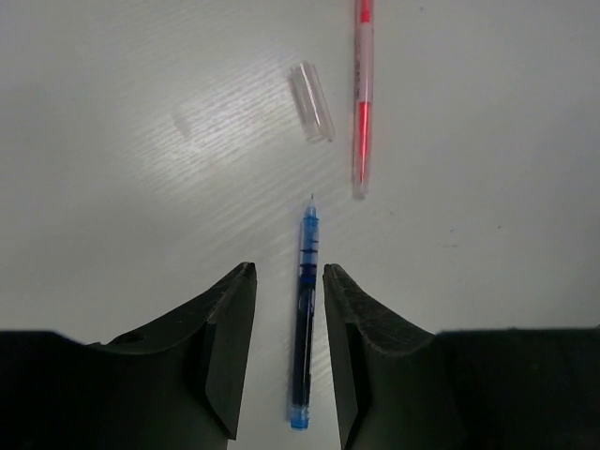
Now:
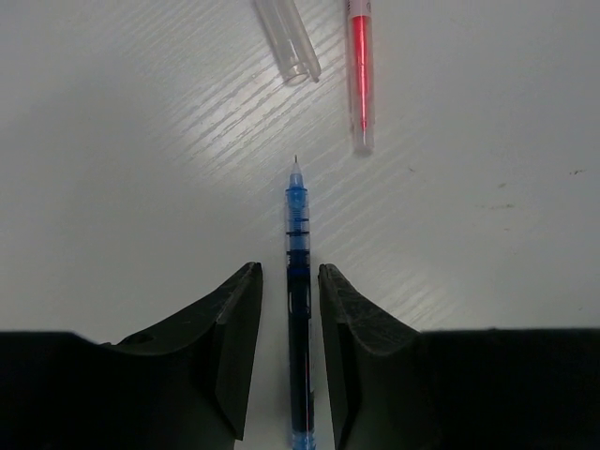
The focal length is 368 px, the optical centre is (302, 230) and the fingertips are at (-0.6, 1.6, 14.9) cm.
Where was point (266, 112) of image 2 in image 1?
[290, 159]
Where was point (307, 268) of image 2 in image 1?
[314, 278]
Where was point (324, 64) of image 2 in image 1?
[337, 130]
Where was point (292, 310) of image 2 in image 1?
[300, 309]
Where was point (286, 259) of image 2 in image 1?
[298, 271]
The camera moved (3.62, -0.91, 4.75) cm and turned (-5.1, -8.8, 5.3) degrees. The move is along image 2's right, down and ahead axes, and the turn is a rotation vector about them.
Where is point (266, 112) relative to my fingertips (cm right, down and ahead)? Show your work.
Same point in image 1: (290, 159)
Lens distortion: small
Without the rotation = (290, 159) rotated by (5.1, 8.8, -5.3) degrees = (339, 123)
Shift in x = 339 − 266 = 73 px
Pixels from centre = 339 − 302 = 37 px
Depth = (focal length × move right − pixels from centre × move ahead) / shift = (368 × 3.62 − 37 × 4.75) / 73 = (1332.16 − 175.75) / 73 = 1156.41 / 73 = 15.8 cm
Right of the camera = (x − centre x) × depth / focal length = (266 − 302) × 15.8 / 368 = -1.5 cm
Down from the camera = (y − centre y) × depth / focal length = (112 − 230) × 15.8 / 368 = -5.1 cm
Offset = (right, down, depth) − fingertips = (-1.5, -5.1, 15.8) − (-0.6, 1.6, 14.9) = (-0.9, -6.7, 0.9) cm
Between the fingers? no
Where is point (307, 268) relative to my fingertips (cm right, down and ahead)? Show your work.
Same point in image 1: (314, 278)
Lens distortion: small
Without the rotation = (314, 278) rotated by (5.1, 8.8, -5.3) degrees = (374, 242)
Shift in x = 374 − 307 = 67 px
Pixels from centre = 374 − 302 = 72 px
Depth = (focal length × move right − pixels from centre × move ahead) / shift = (368 × 3.62 − 72 × 4.75) / 67 = (1332.16 − 342) / 67 = 990.16 / 67 = 14.8 cm
Right of the camera = (x − centre x) × depth / focal length = (307 − 302) × 14.8 / 368 = 0.2 cm
Down from the camera = (y − centre y) × depth / focal length = (268 − 230) × 14.8 / 368 = 1.5 cm
Offset = (right, down, depth) − fingertips = (0.2, 1.5, 14.8) − (-0.6, 1.6, 14.9) = (0.8, -0.1, -0.1) cm
Between the fingers? yes
